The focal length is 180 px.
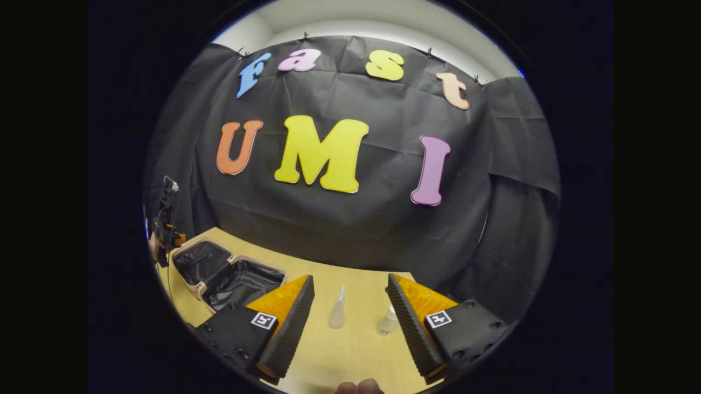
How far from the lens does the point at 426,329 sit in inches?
2.60

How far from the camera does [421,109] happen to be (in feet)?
2.060

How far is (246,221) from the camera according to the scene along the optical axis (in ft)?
2.633

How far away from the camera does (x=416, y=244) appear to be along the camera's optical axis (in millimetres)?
784

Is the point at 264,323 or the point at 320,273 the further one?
the point at 320,273

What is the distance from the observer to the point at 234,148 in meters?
0.717

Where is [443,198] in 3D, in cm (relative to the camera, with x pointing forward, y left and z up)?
(72.7, -43.2, 7.7)

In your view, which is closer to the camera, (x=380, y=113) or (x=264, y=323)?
(x=264, y=323)

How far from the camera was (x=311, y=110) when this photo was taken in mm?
661

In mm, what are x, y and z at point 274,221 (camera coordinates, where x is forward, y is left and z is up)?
(789, 344, -39)

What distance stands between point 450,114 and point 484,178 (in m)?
0.398

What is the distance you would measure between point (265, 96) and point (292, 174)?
51.7 cm

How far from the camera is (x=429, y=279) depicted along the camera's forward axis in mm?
829

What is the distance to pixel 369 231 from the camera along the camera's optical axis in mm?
771

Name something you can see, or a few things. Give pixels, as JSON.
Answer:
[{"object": "suitcase", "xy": [219, 273]}, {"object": "tall pointed bottle", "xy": [337, 314]}, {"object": "short bottle", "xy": [388, 322]}]

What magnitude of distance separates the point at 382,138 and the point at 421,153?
0.589 ft

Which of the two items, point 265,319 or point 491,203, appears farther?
point 491,203

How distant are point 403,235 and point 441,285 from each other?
0.457 m
